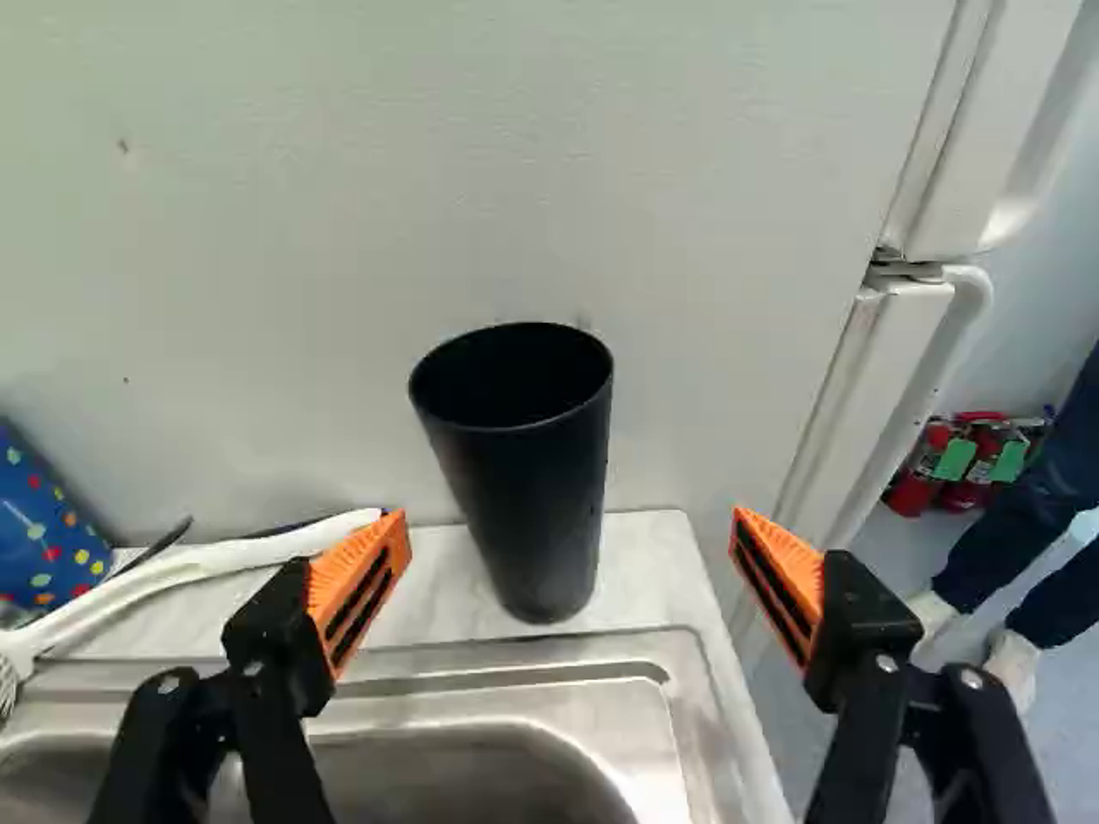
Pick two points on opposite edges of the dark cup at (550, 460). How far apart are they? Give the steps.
Physical size: about 7.4 cm
Edges: (457, 502), (608, 435)
Apparent size = sqrt((608 - 457)^2 + (502 - 435)^2) = 165 px
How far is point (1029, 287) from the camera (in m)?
1.165
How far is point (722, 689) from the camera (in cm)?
22.9
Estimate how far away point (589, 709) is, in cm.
22.4
